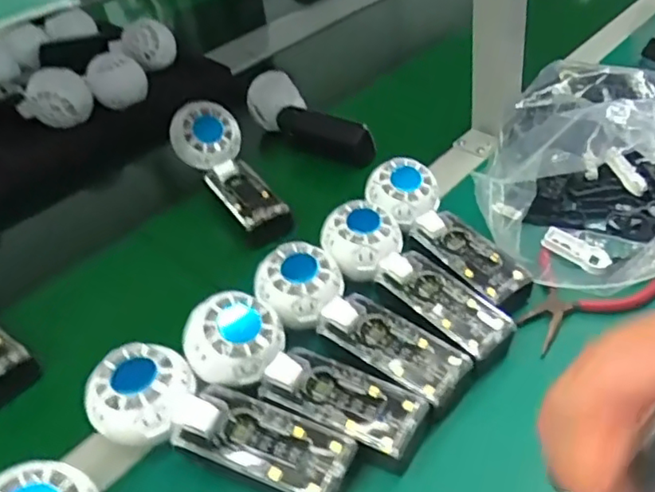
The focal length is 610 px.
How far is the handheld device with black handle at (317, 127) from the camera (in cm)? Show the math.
Opposite edges: (250, 83), (370, 163)
Real size ≈ 15.5 cm
Apparent size = √((370 - 250)² + (163 - 83)²) = 144 px
Distance = focal length × real size / apparent size = 610 × 15.5 / 144 = 65.7 cm
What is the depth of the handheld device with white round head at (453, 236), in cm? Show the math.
Opposite edges: (378, 165), (527, 298)
Real size ≈ 16.3 cm
Apparent size = √((527 - 378)² + (298 - 165)²) = 200 px
Distance = focal length × real size / apparent size = 610 × 16.3 / 200 = 49.7 cm
